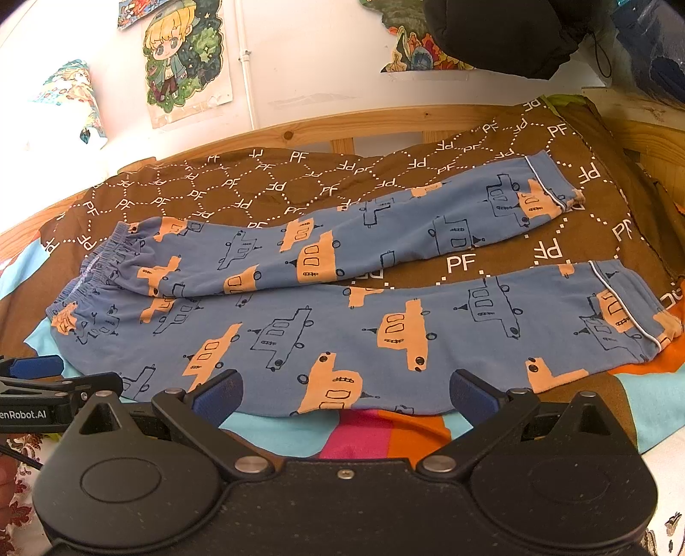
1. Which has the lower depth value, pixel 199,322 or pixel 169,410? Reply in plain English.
The closer one is pixel 169,410.
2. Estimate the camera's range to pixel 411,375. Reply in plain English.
Roughly 8.5 inches from the viewpoint.
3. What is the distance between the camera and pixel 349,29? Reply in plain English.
Roughly 20.3 inches.
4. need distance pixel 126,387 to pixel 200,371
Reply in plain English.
I get 3.3 inches.
